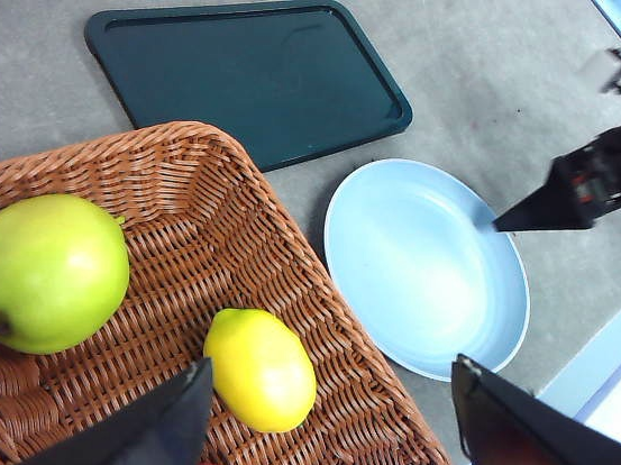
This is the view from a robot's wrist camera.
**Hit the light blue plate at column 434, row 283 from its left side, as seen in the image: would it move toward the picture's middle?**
No

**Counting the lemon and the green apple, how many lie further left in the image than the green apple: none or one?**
None

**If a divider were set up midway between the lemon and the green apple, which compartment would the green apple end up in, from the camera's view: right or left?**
Left

